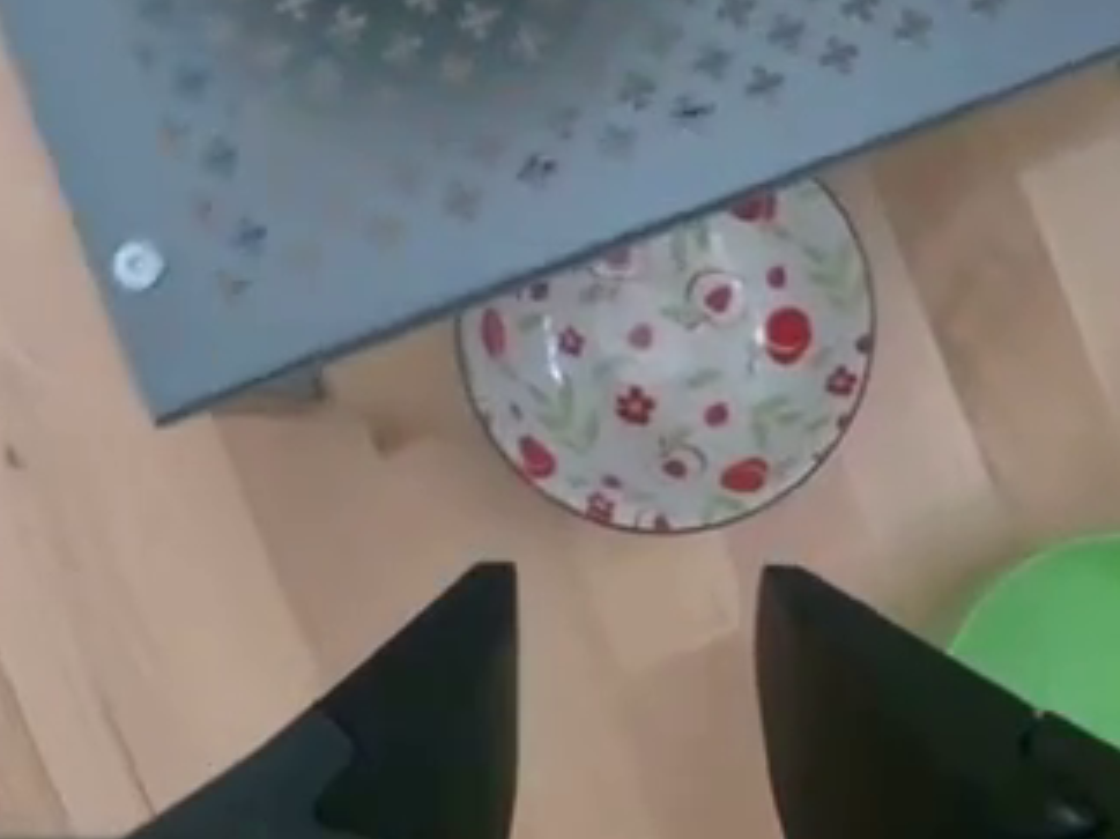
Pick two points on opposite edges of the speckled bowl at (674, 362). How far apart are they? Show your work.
True span ≈ 12.2 cm
Edge pixels: (505, 453), (876, 305)
Apparent span = √((876 − 505)² + (453 − 305)²) = 399 px
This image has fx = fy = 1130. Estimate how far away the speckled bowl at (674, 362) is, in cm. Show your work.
Distance = focal length × true span ÷ apparent span = 1130 × 12.2 ÷ 399 = 34.6 cm
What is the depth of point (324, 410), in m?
0.388
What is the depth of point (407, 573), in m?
0.386
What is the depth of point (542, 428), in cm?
35.5
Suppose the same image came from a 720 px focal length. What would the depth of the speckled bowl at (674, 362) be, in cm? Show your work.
Distance = focal length × true span ÷ apparent span = 720 × 12.2 ÷ 399 = 22.0 cm
